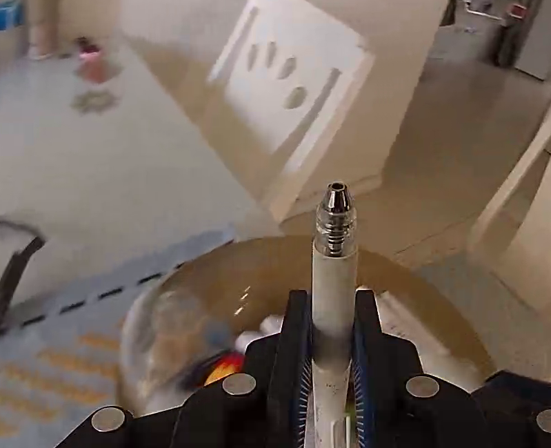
Compared with the white pen seen at (332, 288), is the round woven basket seen at (424, 298) closer to the camera?
[A] Yes [B] No

B

is the spot at pixel (278, 259) further away than 400mm from cam
[A] Yes [B] No

B

How far does the camera sit from the spot at pixel (379, 342)?
[A] 185mm [B] 93mm

B

Farther one, the spot at pixel (228, 257) or the spot at pixel (192, 36)?
[A] the spot at pixel (192, 36) [B] the spot at pixel (228, 257)

A

